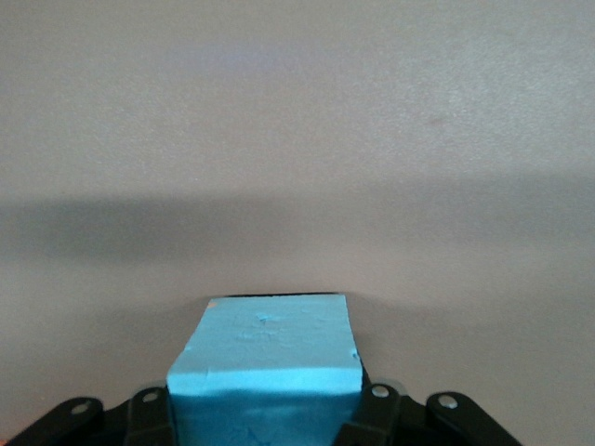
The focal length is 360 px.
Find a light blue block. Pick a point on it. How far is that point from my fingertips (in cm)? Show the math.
Where the fingertips would meet: at (276, 355), depth: about 16.4 cm
Light blue block: at (267, 372), depth: about 10.5 cm
Forward = object depth - fingertip depth = 10.5 - 16.4 = -5.9 cm
Right of the fingertips: about 0.1 cm
Down from the fingertips: about -1.7 cm
Straight-line distance = sqrt(forward^2 + right^2 + down^2) = sqrt((-5.9)^2 + 0.1^2 + (-1.7)^2) = 6.1 cm
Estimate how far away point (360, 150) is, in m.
0.159
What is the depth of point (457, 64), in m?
0.152
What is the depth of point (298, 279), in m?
0.170
